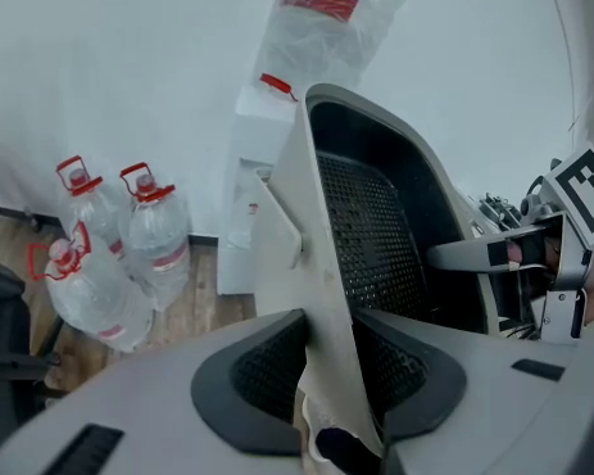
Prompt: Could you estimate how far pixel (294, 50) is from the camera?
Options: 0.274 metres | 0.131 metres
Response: 0.274 metres

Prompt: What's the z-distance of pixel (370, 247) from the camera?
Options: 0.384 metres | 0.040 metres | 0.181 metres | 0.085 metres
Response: 0.181 metres

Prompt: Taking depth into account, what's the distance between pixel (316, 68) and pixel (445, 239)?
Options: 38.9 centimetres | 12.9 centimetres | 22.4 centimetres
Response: 38.9 centimetres

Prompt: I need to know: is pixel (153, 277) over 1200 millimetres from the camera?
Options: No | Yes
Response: No

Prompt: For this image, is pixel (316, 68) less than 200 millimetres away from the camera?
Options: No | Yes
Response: No

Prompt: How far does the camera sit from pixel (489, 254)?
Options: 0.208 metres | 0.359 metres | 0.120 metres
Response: 0.120 metres

